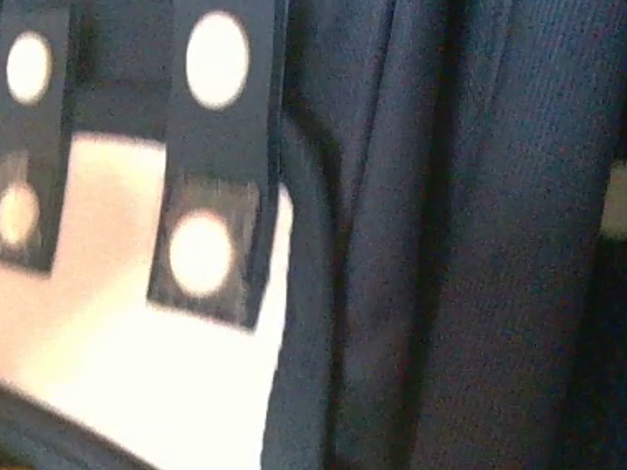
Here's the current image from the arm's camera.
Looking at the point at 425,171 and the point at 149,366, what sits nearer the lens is the point at 425,171.
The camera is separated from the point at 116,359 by 13.1 centimeters.
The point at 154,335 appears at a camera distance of 12.4 centimeters.
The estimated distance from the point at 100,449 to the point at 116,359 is 1.9 centimeters.
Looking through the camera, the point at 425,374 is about 9.8 centimeters away.
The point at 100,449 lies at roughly 13.0 centimeters from the camera.
